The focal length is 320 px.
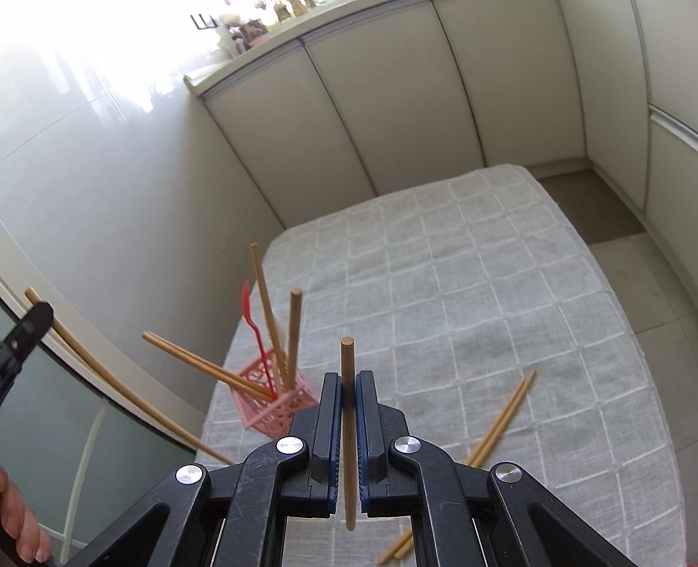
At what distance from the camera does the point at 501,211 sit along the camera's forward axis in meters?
0.501

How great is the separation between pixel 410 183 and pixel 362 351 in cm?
82.0

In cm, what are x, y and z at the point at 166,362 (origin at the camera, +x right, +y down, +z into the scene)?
(-41.8, 15.8, 64.6)

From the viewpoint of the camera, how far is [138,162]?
63.2 centimetres

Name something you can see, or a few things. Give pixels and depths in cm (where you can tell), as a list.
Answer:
- red spoon (255, 323)
- grey checked tablecloth (480, 283): 42.2 cm
- pink basket (279, 410): 30.1 cm

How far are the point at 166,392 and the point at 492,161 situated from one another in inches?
45.53

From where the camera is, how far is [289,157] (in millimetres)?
1027

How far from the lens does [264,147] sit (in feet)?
3.287

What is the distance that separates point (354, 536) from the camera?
10.27 inches

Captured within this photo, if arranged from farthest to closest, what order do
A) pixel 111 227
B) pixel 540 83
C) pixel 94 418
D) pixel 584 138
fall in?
pixel 584 138
pixel 540 83
pixel 111 227
pixel 94 418

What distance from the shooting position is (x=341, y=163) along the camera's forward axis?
3.409 ft

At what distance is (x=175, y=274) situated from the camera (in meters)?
0.722

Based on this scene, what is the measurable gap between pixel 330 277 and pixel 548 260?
0.357m

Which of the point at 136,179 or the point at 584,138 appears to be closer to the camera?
the point at 136,179

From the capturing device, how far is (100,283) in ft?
1.685

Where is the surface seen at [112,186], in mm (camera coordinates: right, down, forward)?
(-535, -240, 561)

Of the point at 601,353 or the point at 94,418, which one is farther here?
the point at 94,418

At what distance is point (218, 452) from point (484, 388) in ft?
1.178
